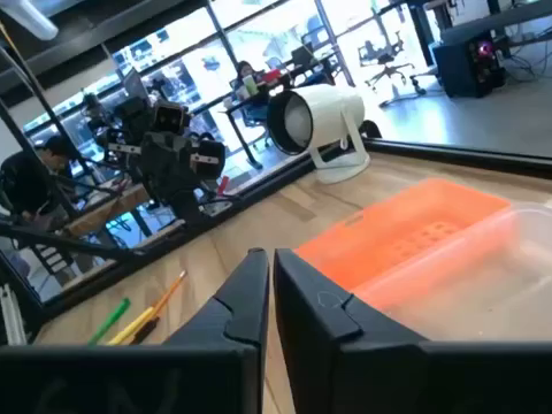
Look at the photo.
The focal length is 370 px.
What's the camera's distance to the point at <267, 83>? 4.41 m
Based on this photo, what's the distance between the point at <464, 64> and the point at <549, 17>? 0.78 m
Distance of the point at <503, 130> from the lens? 2.67 m
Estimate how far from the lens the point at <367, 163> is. 0.69 m
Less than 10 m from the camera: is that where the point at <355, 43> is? Yes
